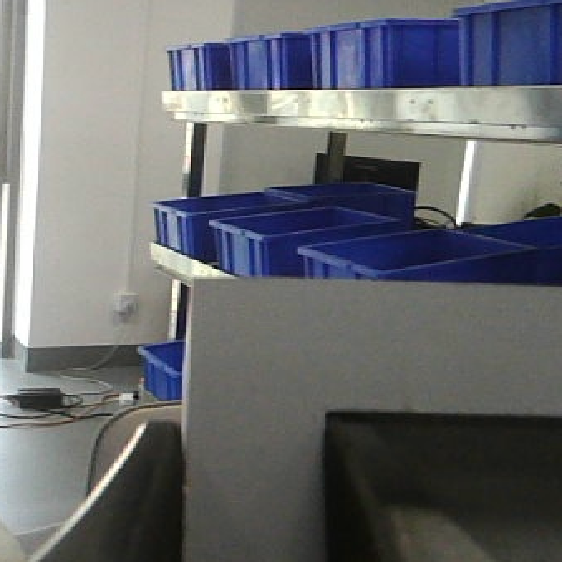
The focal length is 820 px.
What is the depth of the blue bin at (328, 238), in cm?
237.7
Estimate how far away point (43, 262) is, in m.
3.56
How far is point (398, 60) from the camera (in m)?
1.75
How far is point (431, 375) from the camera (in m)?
0.10
